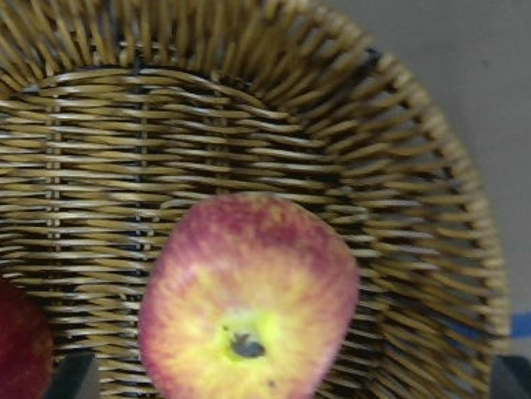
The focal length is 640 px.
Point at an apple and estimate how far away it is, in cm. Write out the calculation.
Pixel: (249, 300)
Edge pixels: (152, 273), (339, 350)
Apparent span = √((339 - 152)² + (350 - 273)²) = 202 px
Physical span ≈ 5.7 cm
Distance = focal length · physical span / apparent span = 640 · 5.7 / 202 = 18.1 cm
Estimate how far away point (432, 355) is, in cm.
22.5
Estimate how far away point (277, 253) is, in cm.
17.6
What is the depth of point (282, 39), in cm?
20.4
